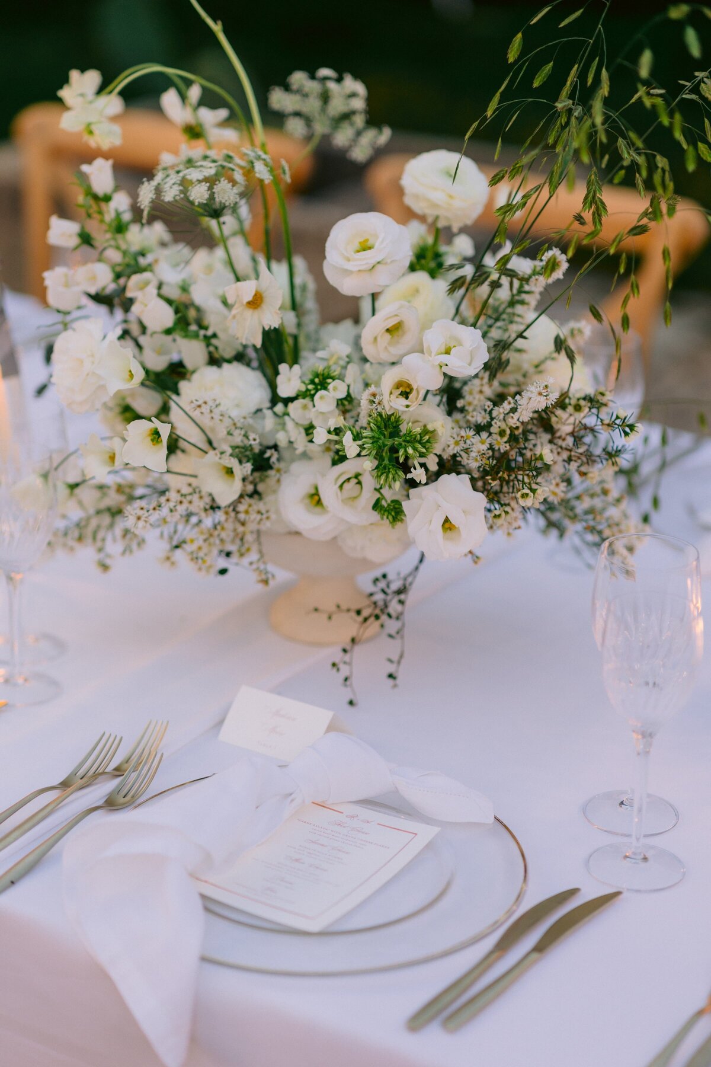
Of the gold-rimmed plate at pixel (391, 914) and the cream pedestal vase, which lies nearer to the camera? Answer: The gold-rimmed plate
Please estimate the real-world length of the glass stem at pixel (640, 796), taking its longest visible dimension. Answer: 8.4 cm
Okay, and how long is the crystal wine glass at pixel (648, 674)? Answer: 22.9 cm
